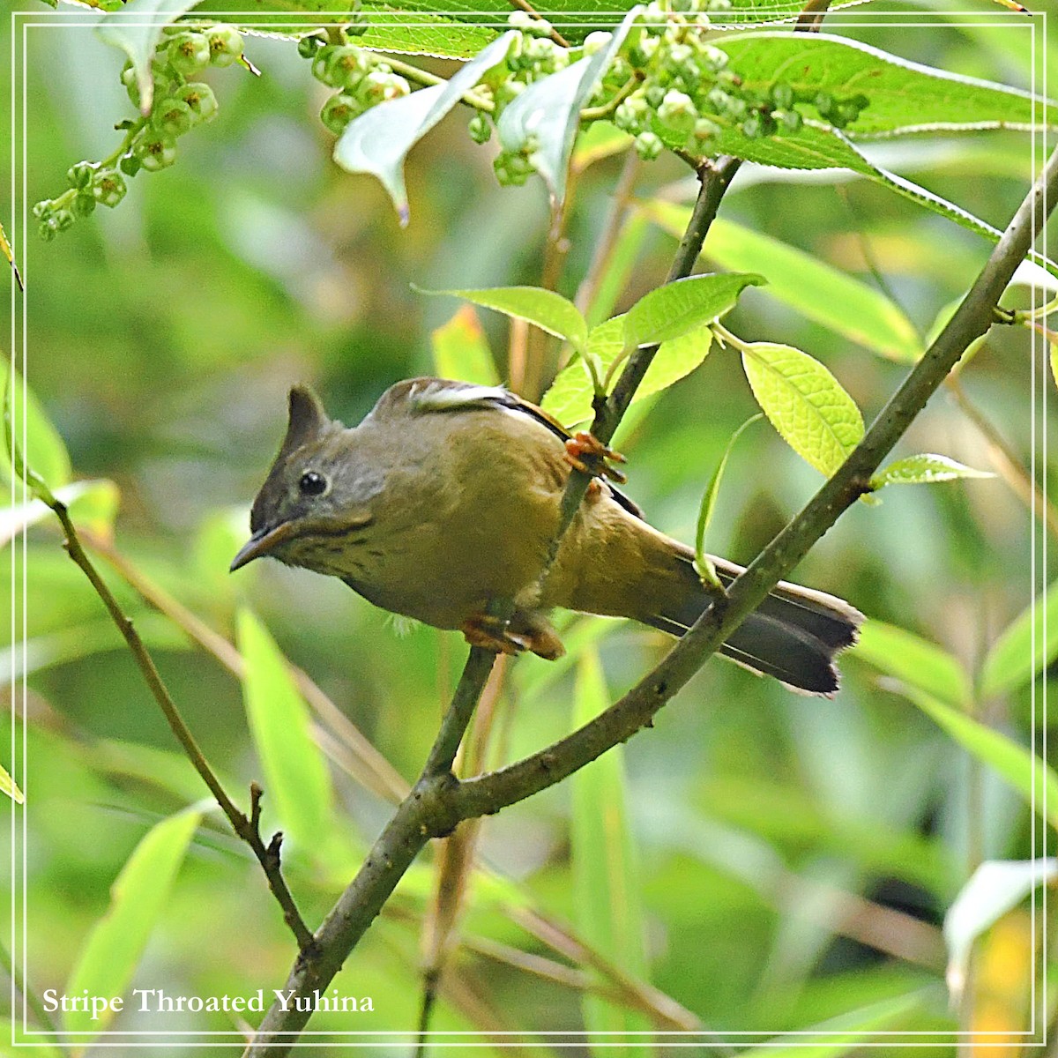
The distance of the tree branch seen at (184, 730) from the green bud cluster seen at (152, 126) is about 134mm.
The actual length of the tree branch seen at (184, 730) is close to 124mm.
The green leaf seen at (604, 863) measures 18mm across.
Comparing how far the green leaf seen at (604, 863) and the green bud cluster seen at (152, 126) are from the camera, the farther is the green leaf.
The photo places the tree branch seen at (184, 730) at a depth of 427mm.
